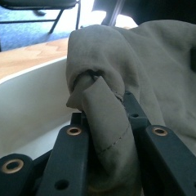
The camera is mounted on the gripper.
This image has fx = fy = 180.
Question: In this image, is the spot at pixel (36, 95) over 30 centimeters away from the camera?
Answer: No.

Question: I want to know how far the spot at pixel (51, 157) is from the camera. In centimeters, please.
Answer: 6.0 centimeters.

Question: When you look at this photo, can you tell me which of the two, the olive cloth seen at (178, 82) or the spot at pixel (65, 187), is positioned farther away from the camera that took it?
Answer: The olive cloth seen at (178, 82).

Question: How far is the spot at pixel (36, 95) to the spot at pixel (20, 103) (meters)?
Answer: 0.019 meters.

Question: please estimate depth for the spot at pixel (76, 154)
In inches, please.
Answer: 2.4 inches.

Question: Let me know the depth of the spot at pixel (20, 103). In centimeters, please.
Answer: 17.7 centimeters.

